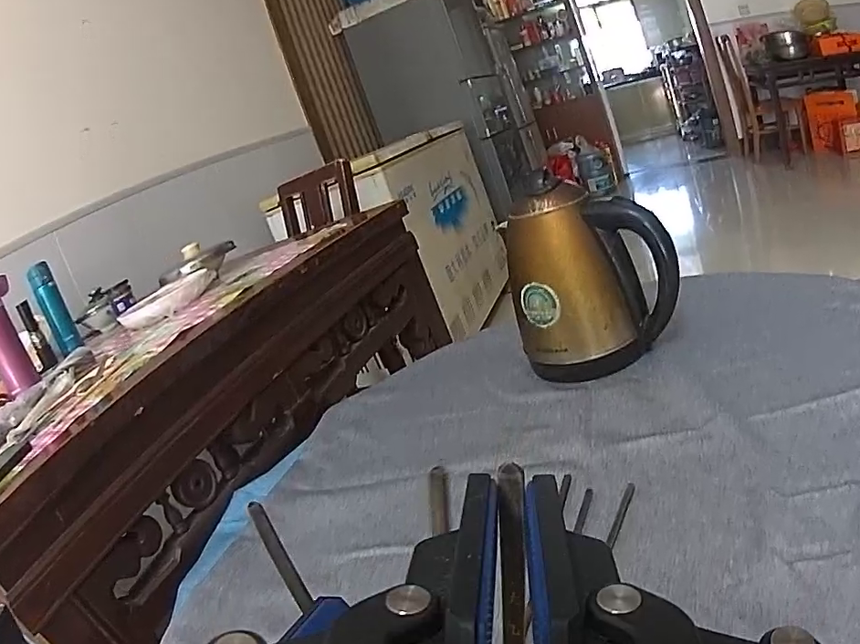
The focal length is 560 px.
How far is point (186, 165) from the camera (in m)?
1.755
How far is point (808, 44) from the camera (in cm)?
312.0
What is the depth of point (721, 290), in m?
0.734
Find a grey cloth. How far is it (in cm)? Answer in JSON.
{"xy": [830, 472], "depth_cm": 38.4}
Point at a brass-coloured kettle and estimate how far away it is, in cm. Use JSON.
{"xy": [586, 323], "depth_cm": 61.4}
